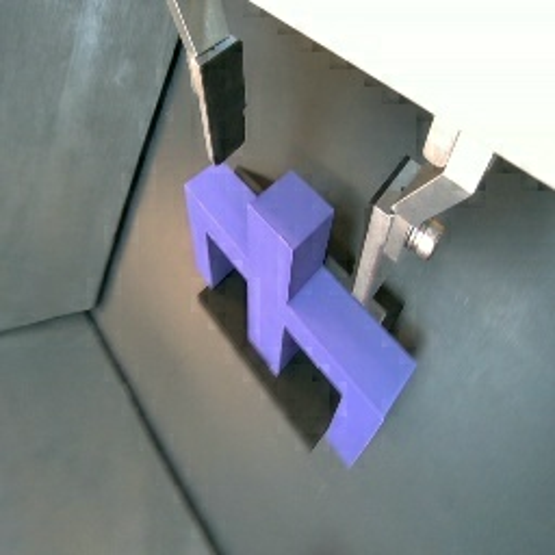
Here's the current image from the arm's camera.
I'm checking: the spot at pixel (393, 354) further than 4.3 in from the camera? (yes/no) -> yes
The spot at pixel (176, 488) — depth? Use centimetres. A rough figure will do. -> 32 cm
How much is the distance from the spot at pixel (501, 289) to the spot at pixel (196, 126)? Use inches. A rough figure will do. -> 10 in
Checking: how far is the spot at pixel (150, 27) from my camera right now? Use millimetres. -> 301 mm
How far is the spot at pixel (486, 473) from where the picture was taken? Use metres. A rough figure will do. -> 0.19 m
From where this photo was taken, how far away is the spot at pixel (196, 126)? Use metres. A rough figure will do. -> 0.31 m
